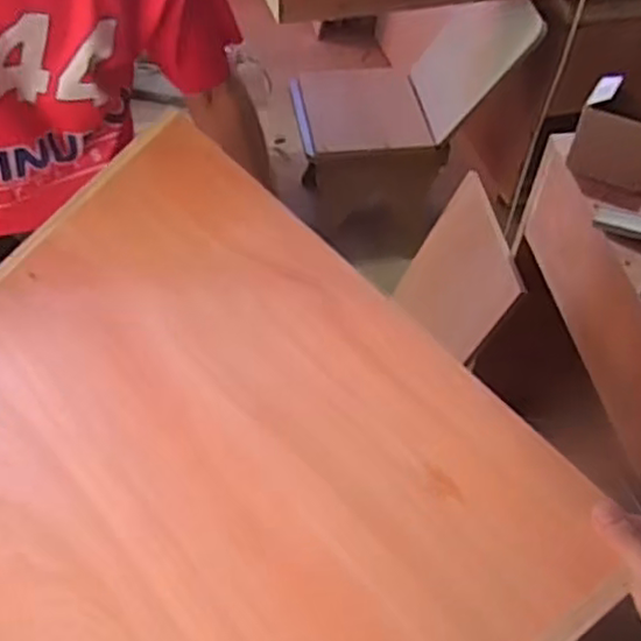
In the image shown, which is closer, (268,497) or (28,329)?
(268,497)

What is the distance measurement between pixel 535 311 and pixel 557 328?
6.7cm

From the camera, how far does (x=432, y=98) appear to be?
2.45m

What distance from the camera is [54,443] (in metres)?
0.70

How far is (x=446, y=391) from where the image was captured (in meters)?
0.59

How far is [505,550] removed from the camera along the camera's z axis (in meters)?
0.52

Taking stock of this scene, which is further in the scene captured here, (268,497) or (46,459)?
(46,459)

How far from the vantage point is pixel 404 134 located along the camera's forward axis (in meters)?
2.31

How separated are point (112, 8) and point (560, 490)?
0.69 metres

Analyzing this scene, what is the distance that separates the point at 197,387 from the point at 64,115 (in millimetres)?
430

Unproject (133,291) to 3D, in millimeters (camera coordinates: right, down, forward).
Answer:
(-199, -23, 758)

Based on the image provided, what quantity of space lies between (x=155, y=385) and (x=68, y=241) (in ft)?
0.76

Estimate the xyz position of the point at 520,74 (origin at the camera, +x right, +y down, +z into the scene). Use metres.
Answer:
(0.620, -0.726, 2.354)

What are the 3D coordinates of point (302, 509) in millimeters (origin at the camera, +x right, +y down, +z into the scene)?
(-16, 170, 589)

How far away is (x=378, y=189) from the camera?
240.9 centimetres

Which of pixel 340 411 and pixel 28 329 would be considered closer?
pixel 340 411

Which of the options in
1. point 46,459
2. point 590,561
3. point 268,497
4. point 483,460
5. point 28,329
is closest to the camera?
point 590,561

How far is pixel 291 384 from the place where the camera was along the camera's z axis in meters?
0.65

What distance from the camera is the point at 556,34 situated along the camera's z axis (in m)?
2.23

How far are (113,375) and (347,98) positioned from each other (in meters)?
1.99

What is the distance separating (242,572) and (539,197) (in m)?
1.11

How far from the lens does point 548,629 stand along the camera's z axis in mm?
491

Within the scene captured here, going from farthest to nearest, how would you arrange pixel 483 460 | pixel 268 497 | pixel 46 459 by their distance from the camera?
pixel 46 459
pixel 268 497
pixel 483 460
